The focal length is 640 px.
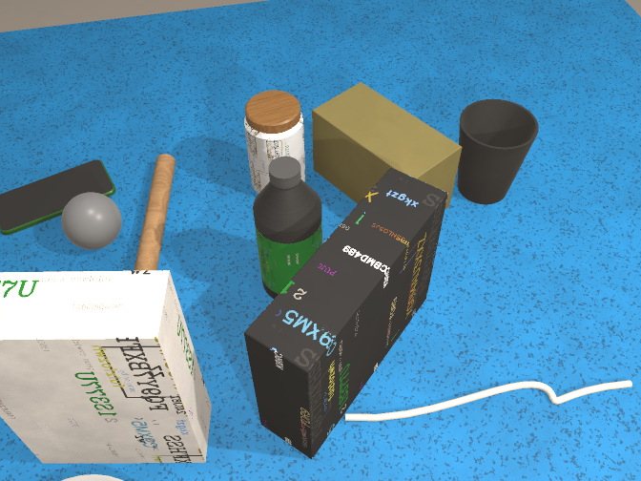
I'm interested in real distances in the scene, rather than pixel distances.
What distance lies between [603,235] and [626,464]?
0.277 m

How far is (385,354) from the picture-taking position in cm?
66.0

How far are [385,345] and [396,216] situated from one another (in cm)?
14.8

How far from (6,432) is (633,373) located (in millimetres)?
618

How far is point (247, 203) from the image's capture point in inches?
31.55

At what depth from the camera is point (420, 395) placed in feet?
2.080

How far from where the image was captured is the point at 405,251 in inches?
21.49

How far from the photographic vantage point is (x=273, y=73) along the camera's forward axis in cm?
97.5

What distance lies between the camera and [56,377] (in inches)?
18.23

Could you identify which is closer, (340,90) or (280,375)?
(280,375)

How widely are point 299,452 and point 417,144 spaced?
1.159ft

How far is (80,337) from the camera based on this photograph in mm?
423

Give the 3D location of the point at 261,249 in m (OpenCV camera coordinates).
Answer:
(-0.060, 0.009, 0.654)

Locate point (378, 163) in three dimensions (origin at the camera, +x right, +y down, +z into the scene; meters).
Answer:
(0.064, -0.085, 0.717)

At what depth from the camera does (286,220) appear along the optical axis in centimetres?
60.8

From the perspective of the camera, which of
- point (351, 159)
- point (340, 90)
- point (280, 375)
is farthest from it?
point (340, 90)

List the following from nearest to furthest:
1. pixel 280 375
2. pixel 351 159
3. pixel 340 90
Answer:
pixel 280 375 → pixel 351 159 → pixel 340 90

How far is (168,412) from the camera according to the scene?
50.9cm

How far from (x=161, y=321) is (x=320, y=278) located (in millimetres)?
139

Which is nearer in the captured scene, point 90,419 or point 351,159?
point 90,419

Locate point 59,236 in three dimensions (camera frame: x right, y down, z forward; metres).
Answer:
(-0.316, -0.005, 0.770)

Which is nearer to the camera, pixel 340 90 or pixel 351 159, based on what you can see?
pixel 351 159

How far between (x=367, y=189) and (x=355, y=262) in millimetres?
248
